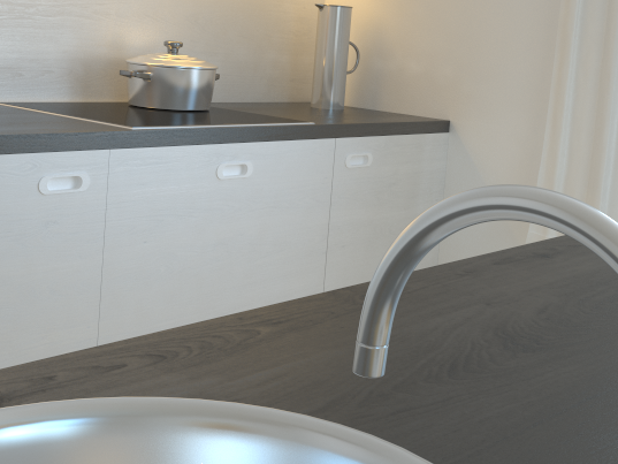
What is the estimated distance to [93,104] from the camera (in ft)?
9.55

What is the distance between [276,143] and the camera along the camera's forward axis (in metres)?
2.75

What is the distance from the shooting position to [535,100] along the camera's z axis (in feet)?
10.4

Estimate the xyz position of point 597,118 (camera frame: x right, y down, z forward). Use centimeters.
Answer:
(85, -33, 294)

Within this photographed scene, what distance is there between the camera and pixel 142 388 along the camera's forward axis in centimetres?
76

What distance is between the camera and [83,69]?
295 centimetres

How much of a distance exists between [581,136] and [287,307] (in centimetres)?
219

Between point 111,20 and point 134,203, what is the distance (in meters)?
0.81

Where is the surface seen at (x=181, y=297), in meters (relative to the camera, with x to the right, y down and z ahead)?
(-0.31, 0.16, 2.59)

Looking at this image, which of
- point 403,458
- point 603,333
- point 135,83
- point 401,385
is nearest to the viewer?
point 403,458

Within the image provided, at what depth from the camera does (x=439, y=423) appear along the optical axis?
727mm

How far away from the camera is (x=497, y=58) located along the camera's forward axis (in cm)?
323

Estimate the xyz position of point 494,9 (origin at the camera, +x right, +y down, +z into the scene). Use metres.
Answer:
(0.60, -0.72, 3.22)

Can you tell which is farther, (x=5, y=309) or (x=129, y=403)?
(x=5, y=309)

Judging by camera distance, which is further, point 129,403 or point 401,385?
point 401,385

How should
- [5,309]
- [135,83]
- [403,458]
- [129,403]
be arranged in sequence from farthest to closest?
[135,83] → [5,309] → [129,403] → [403,458]

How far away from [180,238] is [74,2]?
81cm

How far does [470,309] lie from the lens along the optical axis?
103 centimetres

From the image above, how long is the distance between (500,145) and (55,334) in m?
1.58

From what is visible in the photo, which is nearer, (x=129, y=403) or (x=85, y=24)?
(x=129, y=403)

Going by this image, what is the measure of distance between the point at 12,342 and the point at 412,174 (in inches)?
57.2

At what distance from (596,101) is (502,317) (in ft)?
6.90

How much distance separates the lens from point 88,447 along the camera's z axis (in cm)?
71
